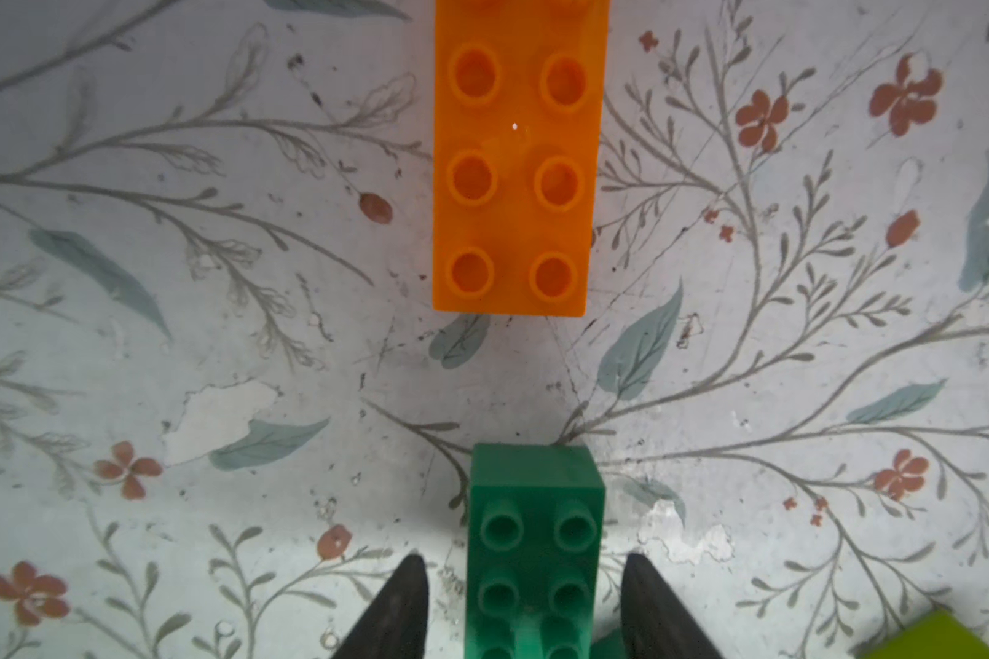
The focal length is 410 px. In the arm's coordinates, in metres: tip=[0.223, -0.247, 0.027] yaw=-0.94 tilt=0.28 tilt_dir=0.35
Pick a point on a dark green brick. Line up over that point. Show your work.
Dark green brick: pixel (534, 584)
Going straight down, the gripper lands at: (530, 574)
Error right in the picture ~ 0.001 m
Error up in the picture ~ -0.001 m
Picture right, in the arm's axes = (cos(yaw), sin(yaw)) = (cos(-0.94), sin(-0.94)) = (0.590, -0.808)
Picture up, in the arm's axes = (-sin(yaw), cos(yaw)) = (0.808, 0.590)
Move = error right * picture right + error up * picture up = 0.001 * (0.590, -0.808) + (-0.001) * (0.808, 0.590) = (0.000, -0.001) m
New position = tip + move = (0.223, -0.247) + (0.000, -0.001) = (0.223, -0.248) m
Length of the move = sqrt(0.000**2 + (-0.001)**2) = 0.001 m
Lined up to begin with (within 0.02 m)? 0.001 < 0.02, so yes
